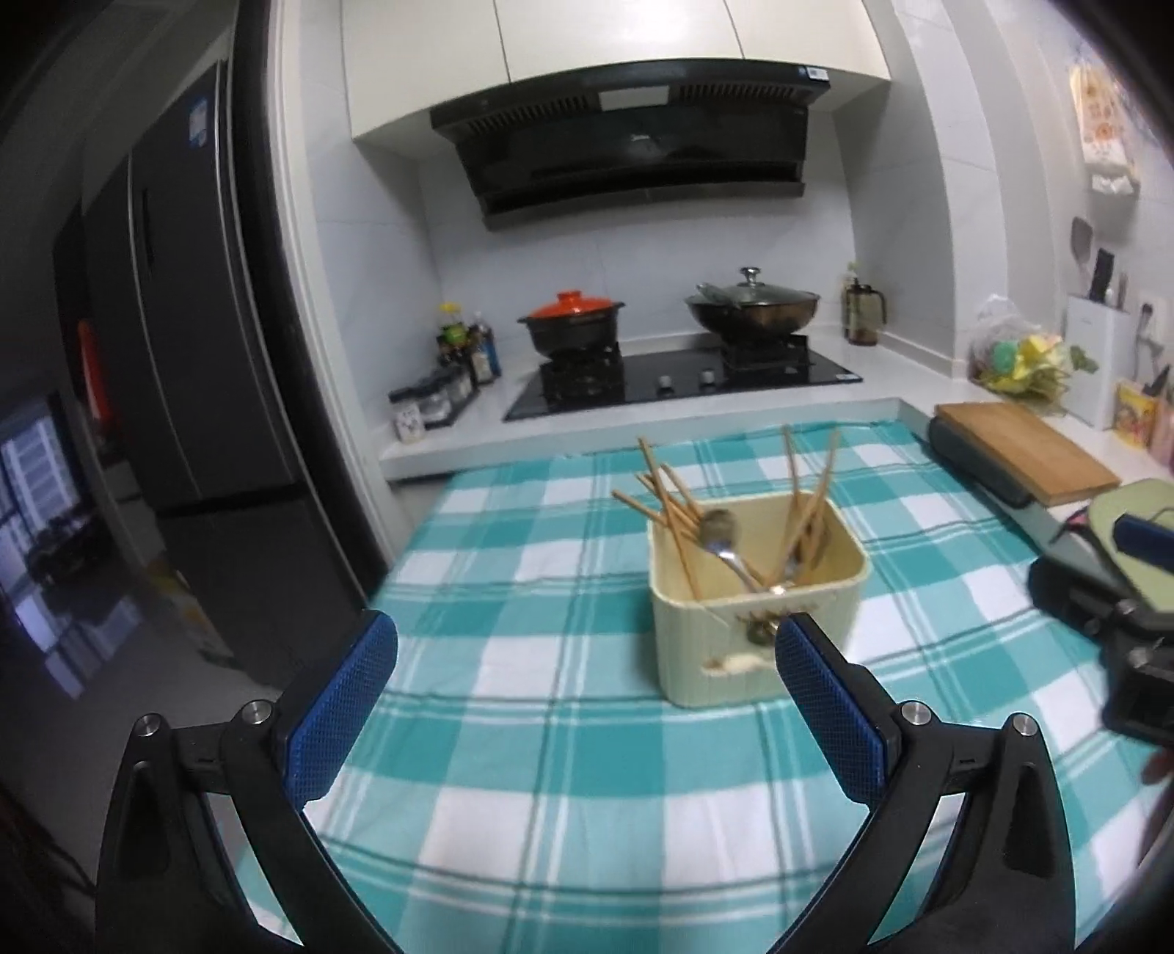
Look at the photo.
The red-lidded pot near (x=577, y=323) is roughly 20 cm across.
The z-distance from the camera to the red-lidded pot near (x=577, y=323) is 93 cm.
